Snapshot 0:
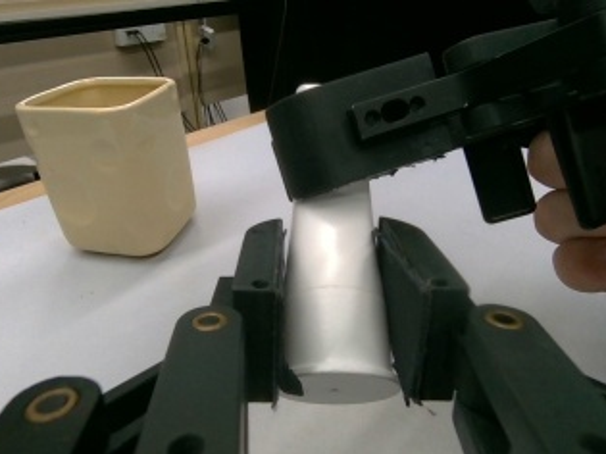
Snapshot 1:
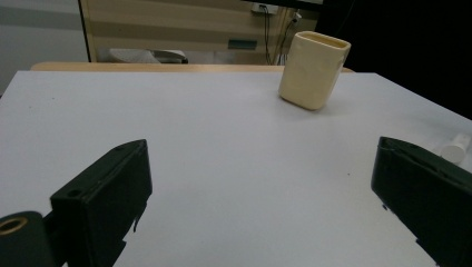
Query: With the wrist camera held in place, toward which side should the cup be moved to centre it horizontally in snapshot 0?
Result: right
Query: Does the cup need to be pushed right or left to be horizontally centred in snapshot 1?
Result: left
